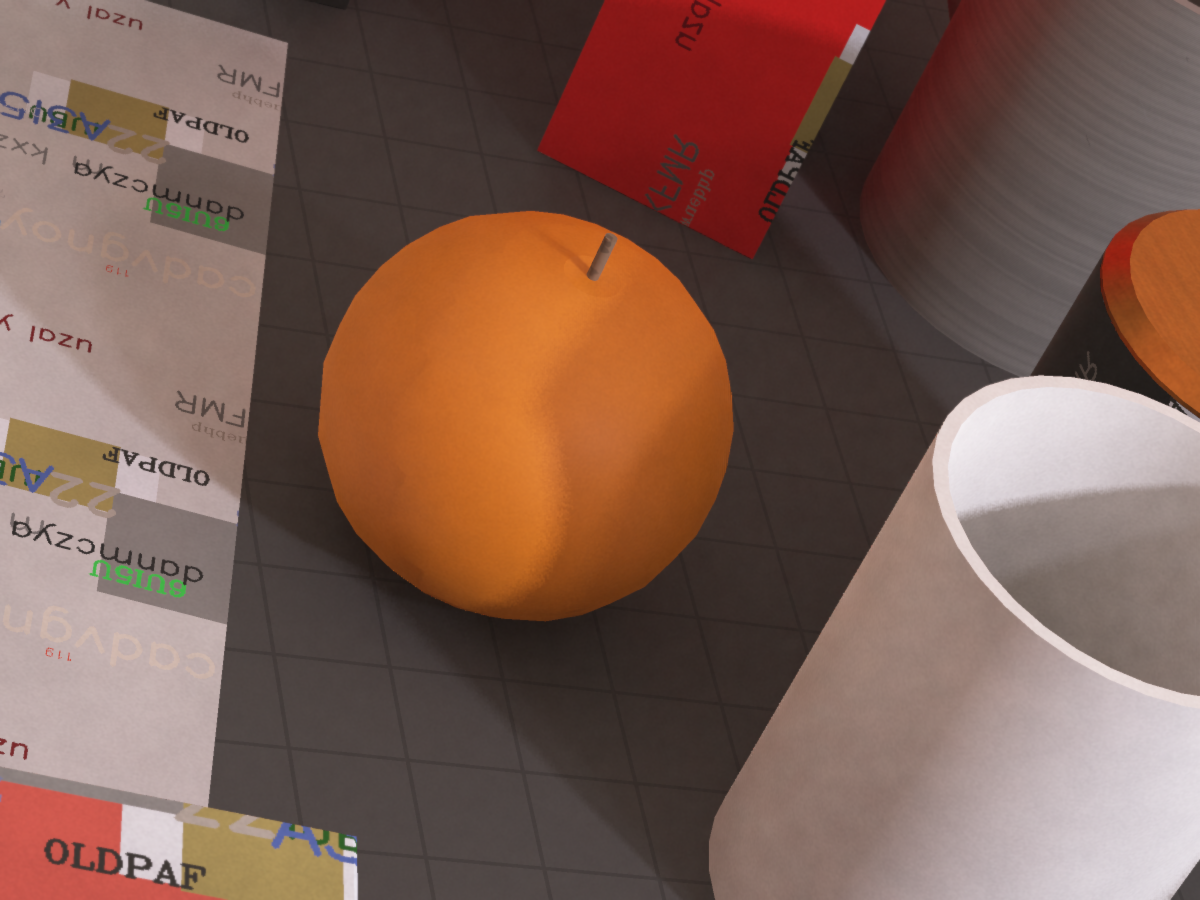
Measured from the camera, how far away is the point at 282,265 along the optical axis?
30.74 inches

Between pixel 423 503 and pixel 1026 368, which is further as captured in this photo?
pixel 1026 368

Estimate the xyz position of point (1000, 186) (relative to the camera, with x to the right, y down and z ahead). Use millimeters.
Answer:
(92, -61, 826)

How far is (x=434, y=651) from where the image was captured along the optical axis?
71.1cm

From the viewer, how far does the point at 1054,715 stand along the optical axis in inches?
24.26

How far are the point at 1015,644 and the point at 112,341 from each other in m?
0.222

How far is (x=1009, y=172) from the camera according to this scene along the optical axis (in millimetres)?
824

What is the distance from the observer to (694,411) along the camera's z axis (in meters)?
0.689

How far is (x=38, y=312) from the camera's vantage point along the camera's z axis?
0.741 meters

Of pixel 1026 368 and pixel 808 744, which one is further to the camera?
pixel 1026 368

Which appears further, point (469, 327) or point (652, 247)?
point (652, 247)

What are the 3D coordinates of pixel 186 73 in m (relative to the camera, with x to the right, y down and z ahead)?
(-0.094, -0.086, 0.818)

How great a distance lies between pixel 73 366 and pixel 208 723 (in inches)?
3.77

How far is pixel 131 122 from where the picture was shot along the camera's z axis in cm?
79.7

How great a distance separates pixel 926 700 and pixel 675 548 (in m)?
0.086

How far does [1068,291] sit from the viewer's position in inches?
32.79

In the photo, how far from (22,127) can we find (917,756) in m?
0.265

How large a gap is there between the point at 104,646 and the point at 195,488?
51 millimetres

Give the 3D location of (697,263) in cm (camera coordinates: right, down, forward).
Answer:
(2.3, -4.3, 83.6)

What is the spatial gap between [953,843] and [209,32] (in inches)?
11.72

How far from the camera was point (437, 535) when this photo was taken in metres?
0.683
